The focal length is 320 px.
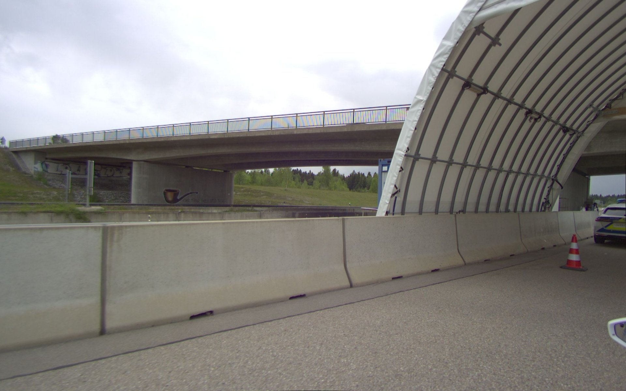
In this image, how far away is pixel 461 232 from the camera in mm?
7719

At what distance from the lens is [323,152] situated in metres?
33.3

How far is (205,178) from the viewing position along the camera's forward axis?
43866 mm

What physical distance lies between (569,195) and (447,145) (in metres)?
22.3

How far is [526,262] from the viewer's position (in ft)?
25.6

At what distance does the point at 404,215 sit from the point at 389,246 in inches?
67.5

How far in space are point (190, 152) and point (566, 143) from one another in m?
32.7

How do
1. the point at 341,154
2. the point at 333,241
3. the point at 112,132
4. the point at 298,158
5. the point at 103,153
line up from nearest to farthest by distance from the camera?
the point at 333,241, the point at 341,154, the point at 298,158, the point at 112,132, the point at 103,153

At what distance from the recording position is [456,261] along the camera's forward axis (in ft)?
24.0

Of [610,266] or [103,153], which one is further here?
[103,153]

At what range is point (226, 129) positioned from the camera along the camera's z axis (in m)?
30.3

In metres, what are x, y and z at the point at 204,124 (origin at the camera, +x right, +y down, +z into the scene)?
(-10.79, -6.88, 31.33)

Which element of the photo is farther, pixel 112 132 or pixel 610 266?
pixel 112 132

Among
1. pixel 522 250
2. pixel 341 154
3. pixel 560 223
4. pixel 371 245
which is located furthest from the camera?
pixel 341 154

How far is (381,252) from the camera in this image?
6089mm

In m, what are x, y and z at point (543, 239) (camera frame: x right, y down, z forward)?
(7.63, 1.33, 10.74)

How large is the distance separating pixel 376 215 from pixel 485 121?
15.4 ft

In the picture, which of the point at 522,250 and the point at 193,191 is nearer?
the point at 522,250

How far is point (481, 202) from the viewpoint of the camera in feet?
32.5

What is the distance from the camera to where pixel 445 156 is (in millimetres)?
8017

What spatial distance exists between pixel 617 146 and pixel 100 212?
31.6 metres

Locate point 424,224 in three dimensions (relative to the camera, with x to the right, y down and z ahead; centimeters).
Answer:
(236, 54, 692)

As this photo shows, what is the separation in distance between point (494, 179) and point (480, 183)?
0.79 m
